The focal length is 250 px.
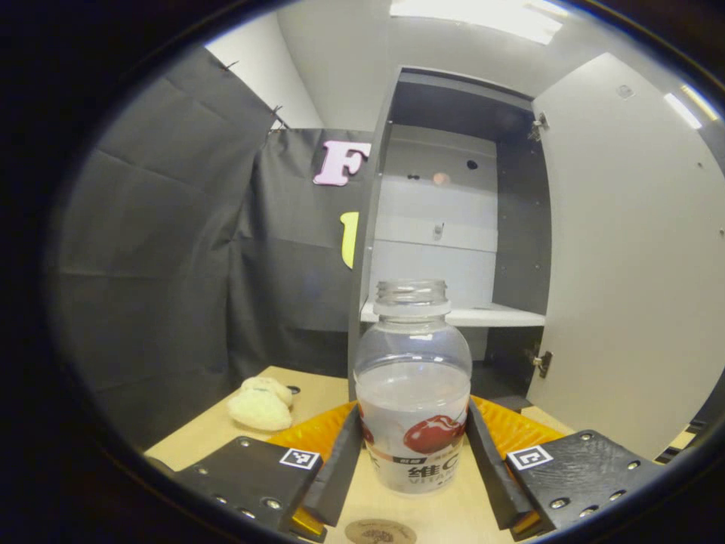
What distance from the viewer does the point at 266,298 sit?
0.288 m

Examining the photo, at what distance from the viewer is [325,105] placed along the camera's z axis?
0.727 m

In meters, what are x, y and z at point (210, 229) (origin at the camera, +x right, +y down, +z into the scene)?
(-0.196, -0.060, 0.259)

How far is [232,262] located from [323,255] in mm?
124

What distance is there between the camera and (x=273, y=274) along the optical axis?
0.293m

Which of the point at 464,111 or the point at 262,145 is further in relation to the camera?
the point at 262,145

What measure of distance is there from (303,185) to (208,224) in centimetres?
15.9

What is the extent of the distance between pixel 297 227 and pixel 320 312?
13.1 cm

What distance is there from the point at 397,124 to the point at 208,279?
291 mm

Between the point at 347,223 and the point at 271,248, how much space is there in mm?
108

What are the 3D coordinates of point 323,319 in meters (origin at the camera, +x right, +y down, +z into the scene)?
(-0.048, 0.065, 0.285)

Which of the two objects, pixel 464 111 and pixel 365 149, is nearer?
pixel 464 111

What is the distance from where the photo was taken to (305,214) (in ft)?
1.058

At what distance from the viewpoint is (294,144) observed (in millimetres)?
370

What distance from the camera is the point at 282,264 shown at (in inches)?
11.66

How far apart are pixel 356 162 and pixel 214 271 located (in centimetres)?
28.3

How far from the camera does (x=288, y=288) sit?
0.291 metres

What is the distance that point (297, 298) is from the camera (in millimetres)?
288

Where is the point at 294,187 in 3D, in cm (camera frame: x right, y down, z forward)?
(-10.9, -14.5, 33.9)

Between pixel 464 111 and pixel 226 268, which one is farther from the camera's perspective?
pixel 226 268

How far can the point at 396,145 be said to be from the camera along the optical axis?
0.215 metres
